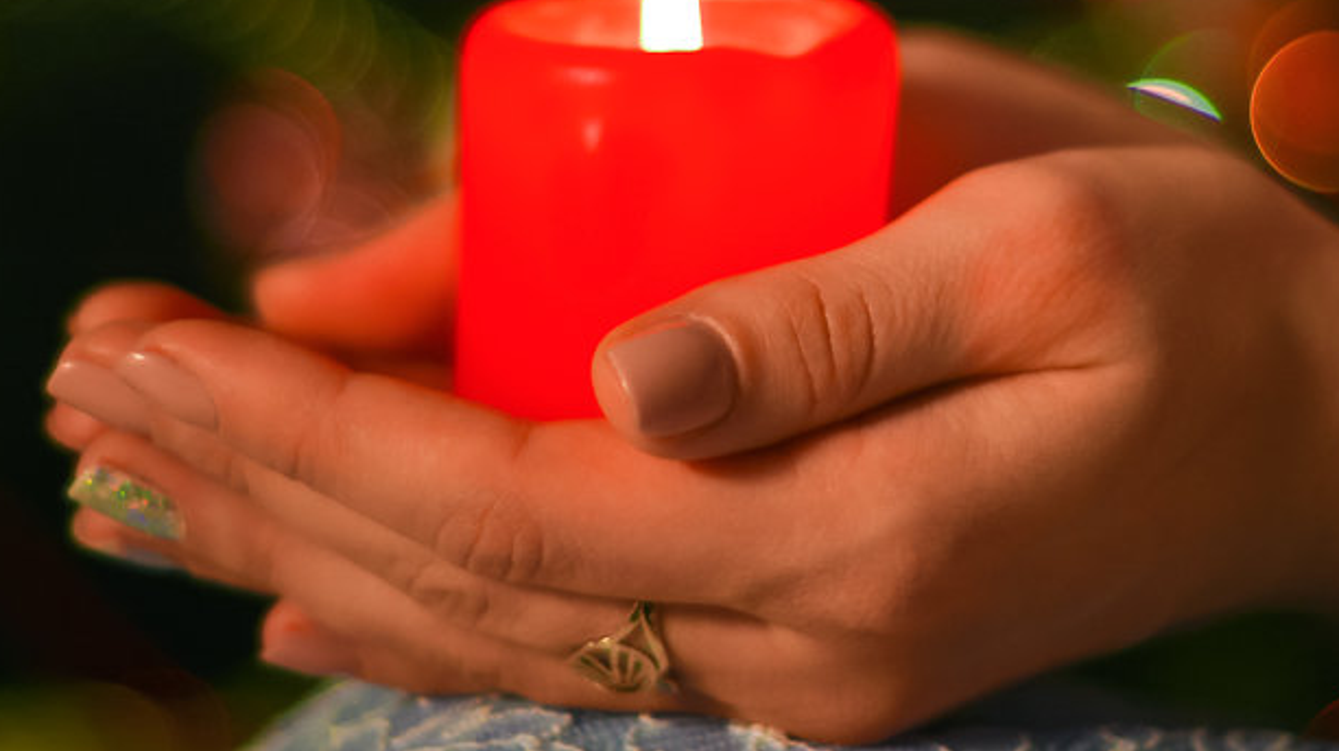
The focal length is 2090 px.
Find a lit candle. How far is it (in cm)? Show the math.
Position in the image: (649, 158)
Endpoints: (461, 304), (859, 1)
Apparent span = √((859 - 461)² + (304 - 1)²) = 500 px
Physical span ≈ 6.3 cm
Depth = focal length × physical span / apparent span = 2090 × 6.3 / 500 = 26.3 cm
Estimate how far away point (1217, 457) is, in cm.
27.7
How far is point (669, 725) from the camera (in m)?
0.270
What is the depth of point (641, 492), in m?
0.249
